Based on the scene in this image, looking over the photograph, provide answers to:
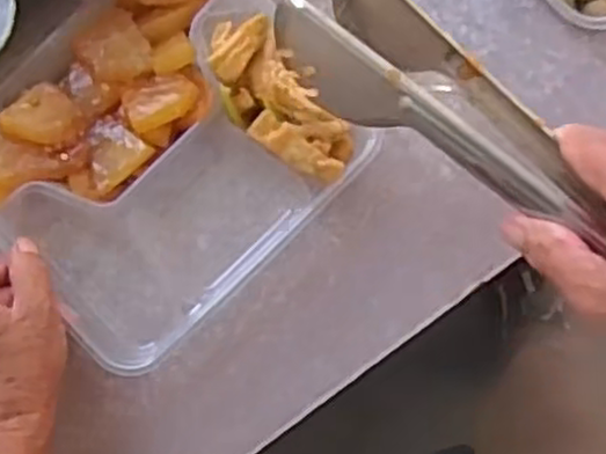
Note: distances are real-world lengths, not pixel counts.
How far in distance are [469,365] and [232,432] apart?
76.8 cm

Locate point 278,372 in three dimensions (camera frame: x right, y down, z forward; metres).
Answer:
(-0.015, 0.083, 0.477)

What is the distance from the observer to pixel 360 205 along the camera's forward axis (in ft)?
1.626

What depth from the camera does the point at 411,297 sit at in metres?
0.485

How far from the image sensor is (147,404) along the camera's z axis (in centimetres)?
47.7

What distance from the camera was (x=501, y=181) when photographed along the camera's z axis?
384 millimetres

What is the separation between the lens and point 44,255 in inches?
19.26

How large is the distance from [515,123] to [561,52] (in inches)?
4.91

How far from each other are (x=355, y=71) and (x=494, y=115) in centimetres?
7.7

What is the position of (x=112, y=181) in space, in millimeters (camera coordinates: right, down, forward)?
(-109, -26, 472)

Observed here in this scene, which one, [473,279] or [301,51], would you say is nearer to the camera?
[301,51]

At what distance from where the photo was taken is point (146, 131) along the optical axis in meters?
0.474

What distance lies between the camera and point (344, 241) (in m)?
0.493

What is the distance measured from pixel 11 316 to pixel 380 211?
216 millimetres

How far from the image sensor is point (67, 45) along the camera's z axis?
1.637 feet

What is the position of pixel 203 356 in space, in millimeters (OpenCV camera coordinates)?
(-59, 75, 482)

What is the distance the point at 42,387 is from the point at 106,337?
2.77 inches

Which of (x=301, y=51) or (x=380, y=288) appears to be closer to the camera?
(x=301, y=51)

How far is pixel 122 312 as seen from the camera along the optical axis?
19.32 inches

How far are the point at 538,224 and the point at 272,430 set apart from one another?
0.635 feet
